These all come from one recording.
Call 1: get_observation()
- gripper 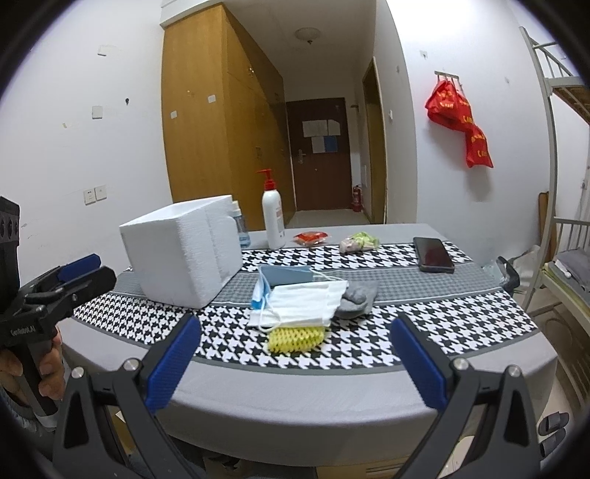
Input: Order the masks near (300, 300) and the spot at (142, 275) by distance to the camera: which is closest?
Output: the masks near (300, 300)
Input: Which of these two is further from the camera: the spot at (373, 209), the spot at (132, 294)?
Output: the spot at (373, 209)
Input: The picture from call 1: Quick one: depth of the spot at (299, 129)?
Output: roughly 3.569 m
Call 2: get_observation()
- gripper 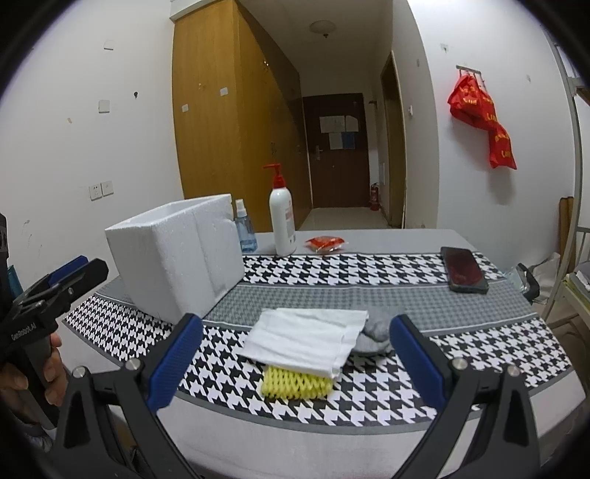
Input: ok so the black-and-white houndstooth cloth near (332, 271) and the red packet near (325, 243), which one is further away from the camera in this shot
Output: the red packet
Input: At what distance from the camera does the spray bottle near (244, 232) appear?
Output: roughly 0.532 m
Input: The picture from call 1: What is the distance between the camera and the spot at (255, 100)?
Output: roughly 1.951 m
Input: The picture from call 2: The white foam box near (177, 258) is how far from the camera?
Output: roughly 0.266 m
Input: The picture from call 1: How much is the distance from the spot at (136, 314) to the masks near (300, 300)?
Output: roughly 0.316 m
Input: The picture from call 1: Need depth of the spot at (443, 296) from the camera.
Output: roughly 0.310 m
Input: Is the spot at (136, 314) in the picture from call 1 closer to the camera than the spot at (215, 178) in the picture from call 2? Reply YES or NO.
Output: YES
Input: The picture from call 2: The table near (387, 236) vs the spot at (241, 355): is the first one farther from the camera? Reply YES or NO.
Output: YES
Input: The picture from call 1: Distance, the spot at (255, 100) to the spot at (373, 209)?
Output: roughly 2.006 m
